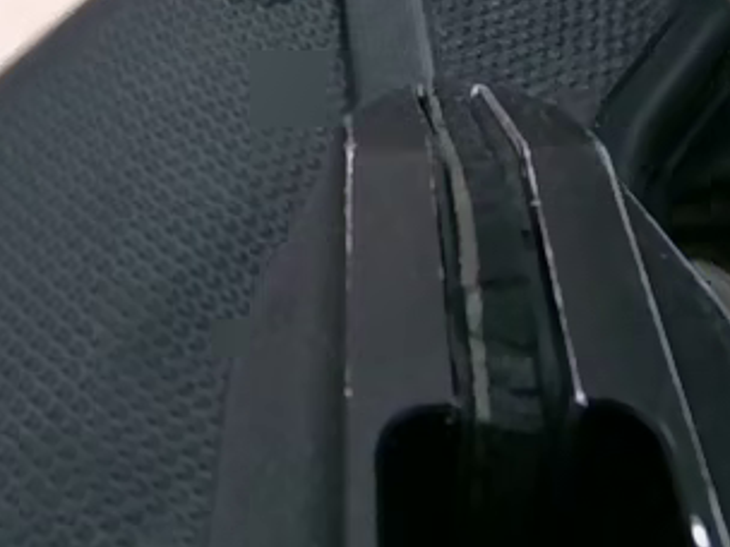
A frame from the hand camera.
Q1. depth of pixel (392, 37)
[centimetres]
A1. Approximately 11.4 centimetres.

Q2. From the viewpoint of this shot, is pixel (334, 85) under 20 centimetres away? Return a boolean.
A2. true

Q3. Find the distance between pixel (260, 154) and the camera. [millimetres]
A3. It's about 113 millimetres away.

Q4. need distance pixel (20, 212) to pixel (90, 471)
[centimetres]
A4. Around 3.5 centimetres.

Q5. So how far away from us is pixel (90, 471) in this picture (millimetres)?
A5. I'd say 98 millimetres.

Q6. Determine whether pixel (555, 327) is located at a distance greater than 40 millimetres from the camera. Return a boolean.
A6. true

